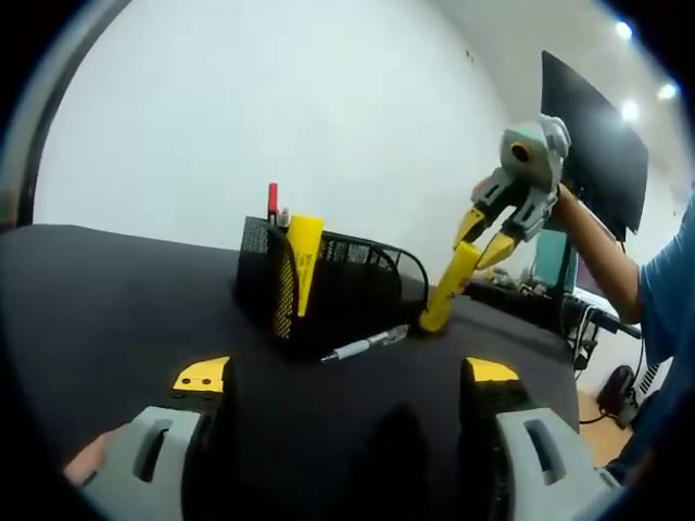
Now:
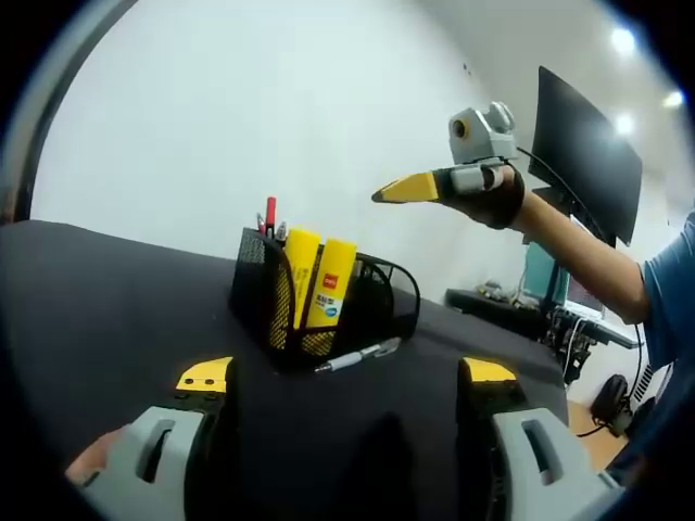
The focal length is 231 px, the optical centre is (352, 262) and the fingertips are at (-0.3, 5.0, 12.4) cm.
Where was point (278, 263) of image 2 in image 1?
[281, 250]
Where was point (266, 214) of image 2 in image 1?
[268, 200]
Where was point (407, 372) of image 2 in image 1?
[415, 360]
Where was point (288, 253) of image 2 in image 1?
[291, 239]
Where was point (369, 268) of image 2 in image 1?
[376, 254]
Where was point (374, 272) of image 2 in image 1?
[381, 259]
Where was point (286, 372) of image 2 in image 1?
[291, 362]
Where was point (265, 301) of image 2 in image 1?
[269, 290]
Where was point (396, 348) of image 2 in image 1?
[405, 336]
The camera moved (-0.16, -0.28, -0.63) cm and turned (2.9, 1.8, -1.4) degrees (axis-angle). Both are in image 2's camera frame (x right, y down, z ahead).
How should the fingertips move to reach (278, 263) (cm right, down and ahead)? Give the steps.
Same point in image 1: (281, 250)
Lens distortion: small
Without the rotation = (281, 250) rotated by (-2.9, -1.8, 1.4) degrees = (273, 260)
Disparity in x = 273 - 278 = -5 px, too small to triangulate
Depth by eye ≈ 18.8 cm
Right of the camera ≈ -6.3 cm
Down from the camera ≈ 0.1 cm
From the fingertips = (right, down, depth) - fingertips = (-6.3, 0.1, 18.8) - (-0.3, 5.0, 12.4) = (-6.0, -4.9, 6.4) cm
Between the fingers? no
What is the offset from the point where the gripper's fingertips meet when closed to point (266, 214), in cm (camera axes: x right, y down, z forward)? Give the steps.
Same point in image 1: (268, 200)
Lens distortion: small
Without the rotation = (268, 200) rotated by (-2.9, -1.8, 1.4) degrees = (262, 210)
Disparity in x = 262 - 266 = -4 px, too small to triangulate
Depth by eye ≈ 19.9 cm
Right of the camera ≈ -8.0 cm
Down from the camera ≈ -4.4 cm
From the fingertips = (right, down, depth) - fingertips = (-8.0, -4.4, 19.9) - (-0.3, 5.0, 12.4) = (-7.7, -9.4, 7.5) cm
Between the fingers? no
